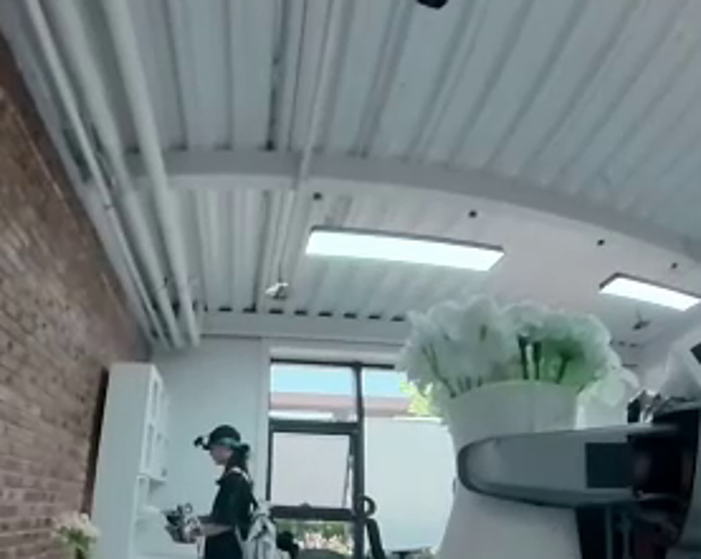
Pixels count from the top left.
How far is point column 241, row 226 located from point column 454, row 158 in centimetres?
138
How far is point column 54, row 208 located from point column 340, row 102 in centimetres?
144
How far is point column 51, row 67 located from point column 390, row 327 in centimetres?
348
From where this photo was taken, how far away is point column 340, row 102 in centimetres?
196
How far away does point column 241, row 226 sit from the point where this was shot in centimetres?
263
